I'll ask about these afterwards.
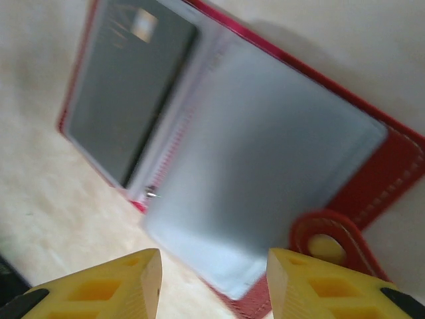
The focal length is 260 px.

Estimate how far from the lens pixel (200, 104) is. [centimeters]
Roughly 10.9 cm.

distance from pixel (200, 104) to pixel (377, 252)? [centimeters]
Roughly 8.6 cm.

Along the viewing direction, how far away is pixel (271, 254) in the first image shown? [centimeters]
Roughly 8.6 cm.

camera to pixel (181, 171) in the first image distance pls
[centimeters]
Roughly 11.9 cm.

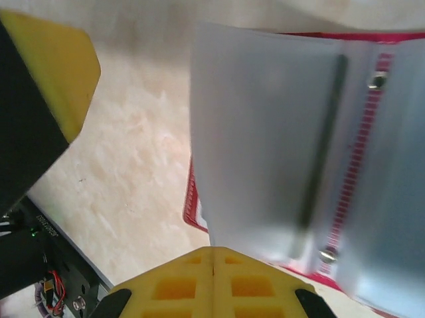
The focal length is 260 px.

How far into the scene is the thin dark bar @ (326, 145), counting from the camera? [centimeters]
Roughly 10.2 cm.

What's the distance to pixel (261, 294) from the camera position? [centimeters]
Roughly 7.2 cm.

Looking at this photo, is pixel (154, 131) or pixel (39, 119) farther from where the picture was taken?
Pixel (154, 131).

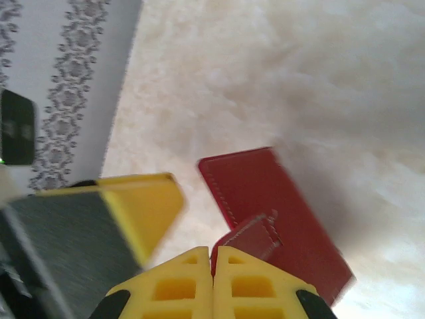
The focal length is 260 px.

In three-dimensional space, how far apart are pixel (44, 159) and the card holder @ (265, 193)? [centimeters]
Roughly 50.5 cm.

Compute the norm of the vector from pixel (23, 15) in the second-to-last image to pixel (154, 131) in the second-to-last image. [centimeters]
Roughly 11.0 cm.

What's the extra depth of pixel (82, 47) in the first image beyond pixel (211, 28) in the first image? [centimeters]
Roughly 4.7 cm.

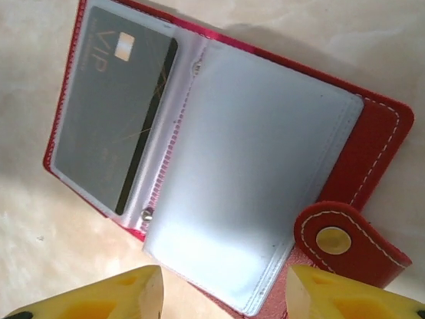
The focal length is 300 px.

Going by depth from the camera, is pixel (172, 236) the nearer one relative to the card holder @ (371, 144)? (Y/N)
N.

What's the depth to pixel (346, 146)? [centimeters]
Roughly 9.3 cm.

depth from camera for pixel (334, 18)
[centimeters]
Roughly 10.0 cm.

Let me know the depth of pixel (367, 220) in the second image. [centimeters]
Roughly 9.5 cm.

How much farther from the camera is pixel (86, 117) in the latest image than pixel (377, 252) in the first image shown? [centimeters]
6.1 cm.

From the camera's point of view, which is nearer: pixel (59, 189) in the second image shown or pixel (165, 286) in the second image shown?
Pixel (165, 286) in the second image shown.

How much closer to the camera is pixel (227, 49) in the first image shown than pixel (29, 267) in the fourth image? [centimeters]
11.7 cm.

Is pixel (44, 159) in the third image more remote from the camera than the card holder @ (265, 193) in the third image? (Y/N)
Y.

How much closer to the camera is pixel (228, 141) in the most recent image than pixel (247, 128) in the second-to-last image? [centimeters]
19.3 cm.

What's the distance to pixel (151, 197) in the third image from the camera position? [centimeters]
Roughly 11.3 cm.

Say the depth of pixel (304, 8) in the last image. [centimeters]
Roughly 10.5 cm.

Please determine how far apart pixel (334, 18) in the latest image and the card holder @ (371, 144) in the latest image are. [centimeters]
Roughly 4.4 cm.

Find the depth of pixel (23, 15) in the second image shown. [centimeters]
Roughly 6.1 cm.

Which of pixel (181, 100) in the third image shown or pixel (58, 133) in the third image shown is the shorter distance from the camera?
Pixel (181, 100) in the third image shown.

